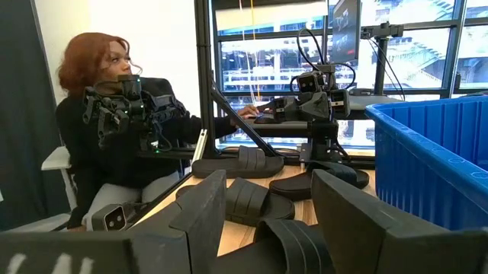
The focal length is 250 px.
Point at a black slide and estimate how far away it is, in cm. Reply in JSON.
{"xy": [253, 166], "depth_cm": 67.7}
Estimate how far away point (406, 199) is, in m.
0.353
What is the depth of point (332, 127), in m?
0.718
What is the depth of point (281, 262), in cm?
32.5
